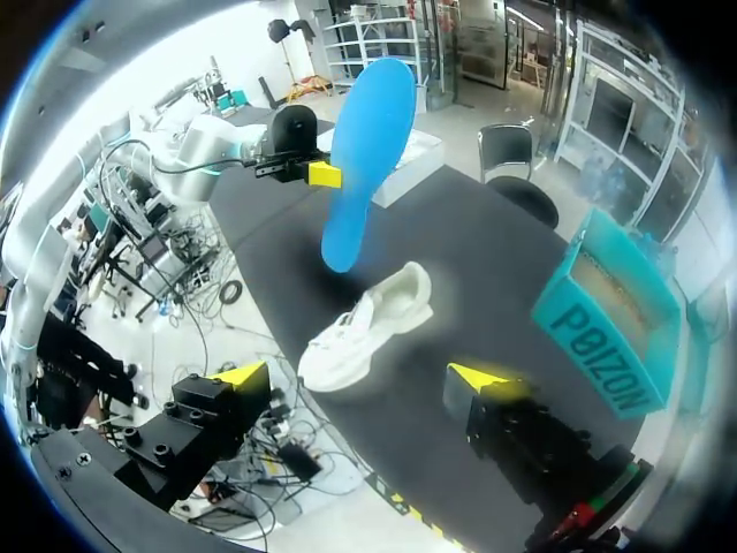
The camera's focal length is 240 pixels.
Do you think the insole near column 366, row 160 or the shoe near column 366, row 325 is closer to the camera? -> Of the shoe near column 366, row 325 and the insole near column 366, row 160, the one nearer the lens is the insole.
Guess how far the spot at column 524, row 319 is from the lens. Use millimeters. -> From where the picture was taken, the spot at column 524, row 319 is about 416 mm away.
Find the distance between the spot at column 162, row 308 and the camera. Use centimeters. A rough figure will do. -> The spot at column 162, row 308 lies at roughly 156 cm from the camera.
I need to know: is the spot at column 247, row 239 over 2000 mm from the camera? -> no
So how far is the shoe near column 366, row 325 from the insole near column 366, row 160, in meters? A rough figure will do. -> The distance from the shoe near column 366, row 325 to the insole near column 366, row 160 is 0.23 m.
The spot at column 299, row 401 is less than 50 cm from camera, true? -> no
